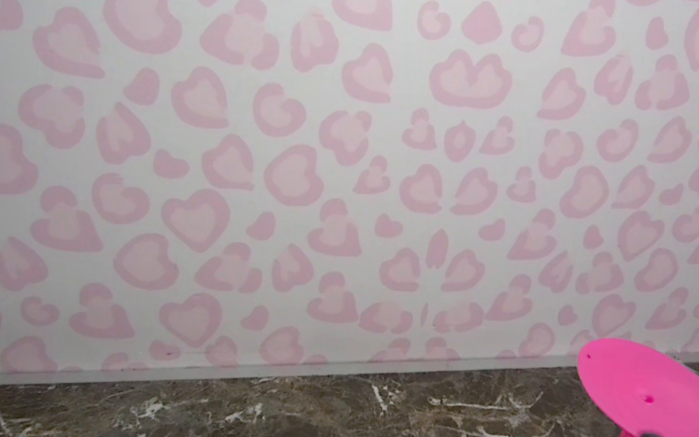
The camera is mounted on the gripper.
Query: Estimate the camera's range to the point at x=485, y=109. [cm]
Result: I'd say 59.7 centimeters.
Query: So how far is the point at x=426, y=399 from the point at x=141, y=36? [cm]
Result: Best guess: 51.7 centimeters.
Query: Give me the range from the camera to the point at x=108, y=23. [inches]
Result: About 19.5 inches from the camera.
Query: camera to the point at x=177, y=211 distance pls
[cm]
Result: I'd say 59.2 centimeters.
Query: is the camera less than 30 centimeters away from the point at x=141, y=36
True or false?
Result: false
